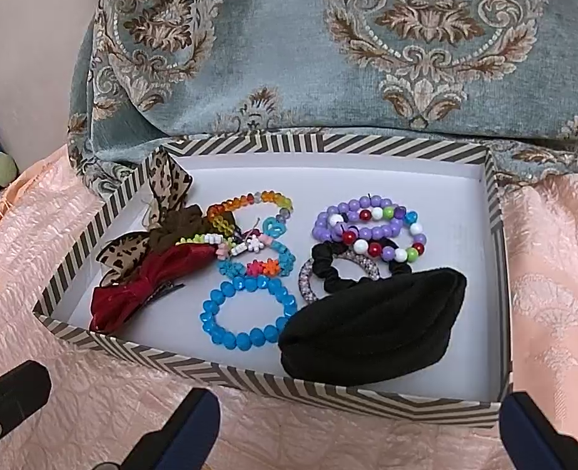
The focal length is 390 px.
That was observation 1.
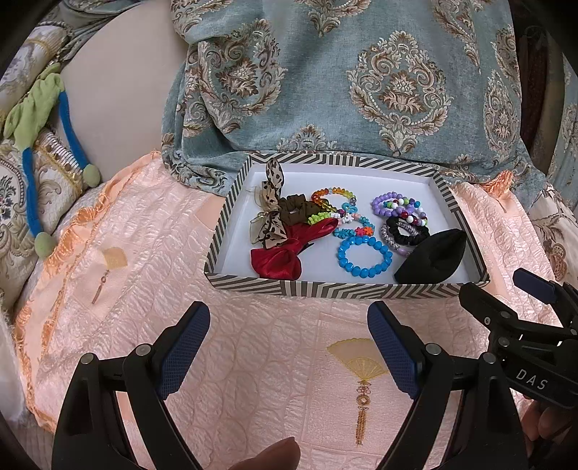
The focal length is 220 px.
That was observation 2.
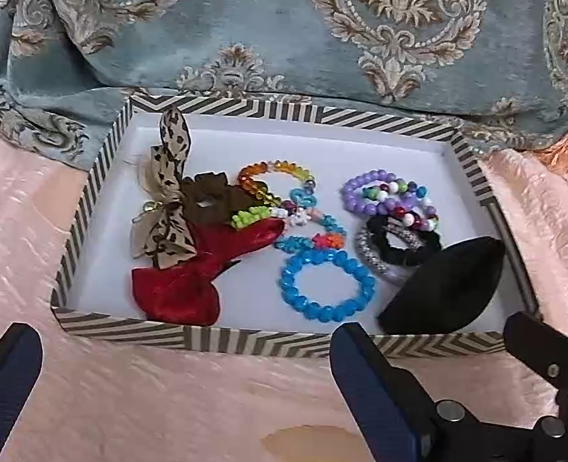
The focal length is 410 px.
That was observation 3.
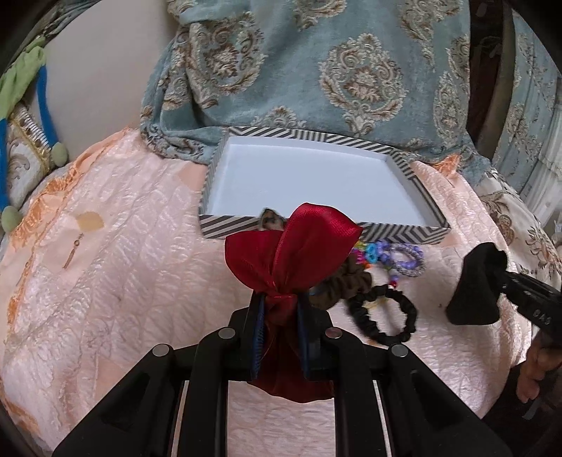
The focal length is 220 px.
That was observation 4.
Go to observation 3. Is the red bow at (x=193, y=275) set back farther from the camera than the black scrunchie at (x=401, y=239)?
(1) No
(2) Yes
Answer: (1) No
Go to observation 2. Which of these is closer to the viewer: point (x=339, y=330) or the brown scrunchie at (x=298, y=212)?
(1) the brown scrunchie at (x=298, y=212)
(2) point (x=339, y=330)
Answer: (2) point (x=339, y=330)
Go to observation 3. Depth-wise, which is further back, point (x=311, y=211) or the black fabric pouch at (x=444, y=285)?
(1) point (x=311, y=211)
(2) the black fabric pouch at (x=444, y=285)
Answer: (1) point (x=311, y=211)
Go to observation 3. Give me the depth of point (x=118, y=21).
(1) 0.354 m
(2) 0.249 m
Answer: (1) 0.354 m
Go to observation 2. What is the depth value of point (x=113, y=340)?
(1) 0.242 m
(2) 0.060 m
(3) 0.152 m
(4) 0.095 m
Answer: (3) 0.152 m
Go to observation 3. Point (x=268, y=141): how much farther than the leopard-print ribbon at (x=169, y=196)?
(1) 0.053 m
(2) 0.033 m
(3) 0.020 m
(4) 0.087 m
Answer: (4) 0.087 m
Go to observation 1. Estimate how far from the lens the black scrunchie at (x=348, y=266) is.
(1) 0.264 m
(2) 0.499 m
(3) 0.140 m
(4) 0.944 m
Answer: (1) 0.264 m
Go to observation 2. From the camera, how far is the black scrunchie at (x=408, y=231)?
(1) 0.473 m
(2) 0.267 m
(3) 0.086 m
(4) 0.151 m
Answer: (2) 0.267 m
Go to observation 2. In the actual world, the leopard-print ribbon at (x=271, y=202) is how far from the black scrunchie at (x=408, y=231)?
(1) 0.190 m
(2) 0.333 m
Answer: (1) 0.190 m
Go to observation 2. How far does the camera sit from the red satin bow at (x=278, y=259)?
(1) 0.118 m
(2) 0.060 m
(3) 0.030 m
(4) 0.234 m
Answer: (4) 0.234 m
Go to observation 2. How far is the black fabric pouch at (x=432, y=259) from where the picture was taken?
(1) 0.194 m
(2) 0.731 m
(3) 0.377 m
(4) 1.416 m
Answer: (1) 0.194 m
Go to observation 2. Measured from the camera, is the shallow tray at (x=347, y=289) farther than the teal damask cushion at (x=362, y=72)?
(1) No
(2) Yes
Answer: (1) No
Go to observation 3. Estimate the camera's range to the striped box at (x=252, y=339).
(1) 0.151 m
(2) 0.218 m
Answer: (2) 0.218 m
